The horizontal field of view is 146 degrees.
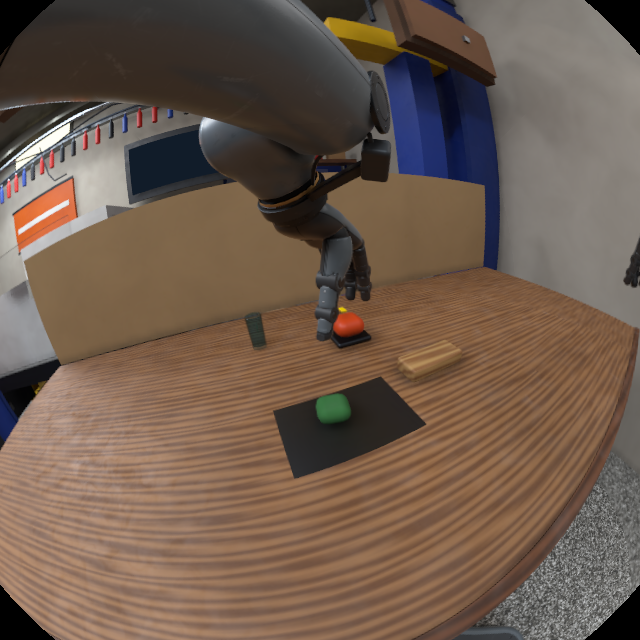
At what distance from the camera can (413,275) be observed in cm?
102.0

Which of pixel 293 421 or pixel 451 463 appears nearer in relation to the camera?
pixel 451 463

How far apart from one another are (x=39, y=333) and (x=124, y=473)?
233.1cm

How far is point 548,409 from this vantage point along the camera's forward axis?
0.983 ft

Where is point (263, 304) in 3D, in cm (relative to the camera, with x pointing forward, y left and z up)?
(84.9, 19.5, 5.4)

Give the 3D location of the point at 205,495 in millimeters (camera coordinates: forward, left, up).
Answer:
(265, 161, -246)

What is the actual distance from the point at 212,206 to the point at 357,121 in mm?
714

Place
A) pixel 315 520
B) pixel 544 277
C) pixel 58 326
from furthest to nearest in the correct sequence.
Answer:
1. pixel 544 277
2. pixel 58 326
3. pixel 315 520

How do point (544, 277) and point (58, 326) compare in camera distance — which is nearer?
point (58, 326)

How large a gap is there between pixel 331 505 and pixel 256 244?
733mm

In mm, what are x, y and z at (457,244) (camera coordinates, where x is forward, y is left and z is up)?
(1046, -664, 365)

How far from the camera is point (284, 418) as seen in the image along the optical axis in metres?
0.405

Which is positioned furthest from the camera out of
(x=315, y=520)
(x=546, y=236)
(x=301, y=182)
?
(x=546, y=236)

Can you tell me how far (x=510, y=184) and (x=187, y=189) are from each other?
11.653ft

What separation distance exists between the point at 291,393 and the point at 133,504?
0.354 m

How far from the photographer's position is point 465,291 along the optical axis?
0.850m

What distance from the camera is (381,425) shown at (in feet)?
1.205

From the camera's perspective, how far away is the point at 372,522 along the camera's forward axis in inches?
8.80

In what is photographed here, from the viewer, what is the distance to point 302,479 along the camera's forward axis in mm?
293

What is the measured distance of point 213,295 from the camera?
0.777m

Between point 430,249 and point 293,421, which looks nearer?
point 293,421

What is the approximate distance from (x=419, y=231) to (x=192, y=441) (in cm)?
104.6

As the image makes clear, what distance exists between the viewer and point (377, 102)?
9.9 cm
